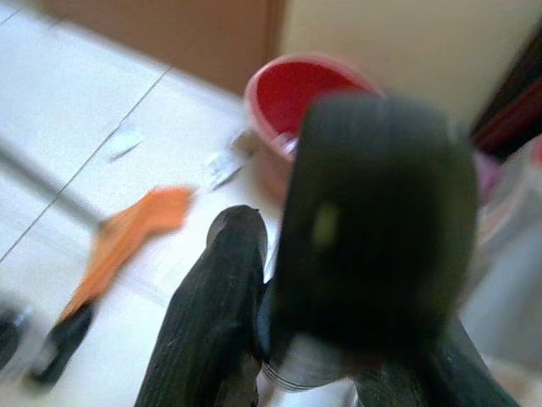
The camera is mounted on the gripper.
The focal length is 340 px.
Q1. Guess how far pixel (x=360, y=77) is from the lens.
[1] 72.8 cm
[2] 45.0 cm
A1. 1

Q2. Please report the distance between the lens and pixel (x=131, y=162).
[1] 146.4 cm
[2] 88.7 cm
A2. 2

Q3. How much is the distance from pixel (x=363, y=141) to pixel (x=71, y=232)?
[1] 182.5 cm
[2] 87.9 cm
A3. 2

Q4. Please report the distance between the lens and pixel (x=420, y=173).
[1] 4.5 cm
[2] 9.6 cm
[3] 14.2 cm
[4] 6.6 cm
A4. 4

